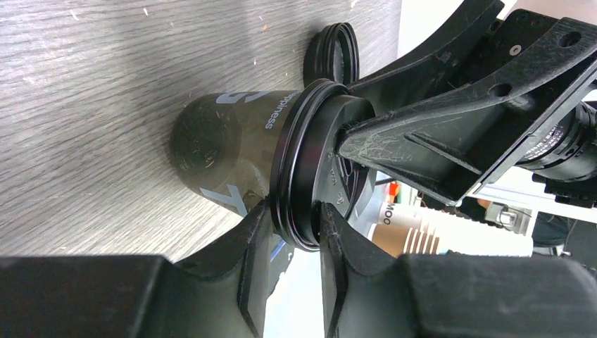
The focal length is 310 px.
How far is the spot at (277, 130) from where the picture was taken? Around 5.2 in
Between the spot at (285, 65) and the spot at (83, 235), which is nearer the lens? The spot at (83, 235)
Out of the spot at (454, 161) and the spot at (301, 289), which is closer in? The spot at (454, 161)
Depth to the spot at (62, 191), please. Around 5.3 in
